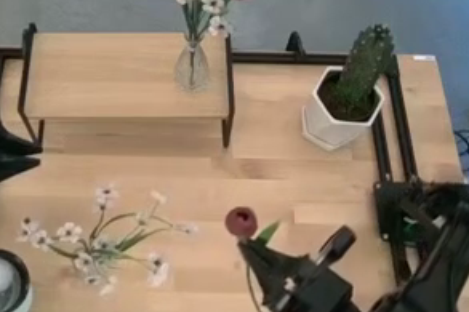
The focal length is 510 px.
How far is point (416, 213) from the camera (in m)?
0.900
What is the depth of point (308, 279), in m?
0.561
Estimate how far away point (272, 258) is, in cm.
57.9
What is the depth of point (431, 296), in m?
0.503
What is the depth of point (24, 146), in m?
0.774
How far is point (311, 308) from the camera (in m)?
0.497
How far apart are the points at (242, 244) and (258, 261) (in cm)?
2.7
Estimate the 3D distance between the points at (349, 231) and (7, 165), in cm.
47.5
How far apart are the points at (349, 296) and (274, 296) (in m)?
0.077
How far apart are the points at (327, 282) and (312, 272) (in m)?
0.061
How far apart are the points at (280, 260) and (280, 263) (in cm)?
0.4
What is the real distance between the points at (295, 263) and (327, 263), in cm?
4.5
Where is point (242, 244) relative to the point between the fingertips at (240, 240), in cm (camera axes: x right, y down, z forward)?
0.1, 0.2, -0.7
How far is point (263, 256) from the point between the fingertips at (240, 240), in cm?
3.1
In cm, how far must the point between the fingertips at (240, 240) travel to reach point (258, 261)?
3.3
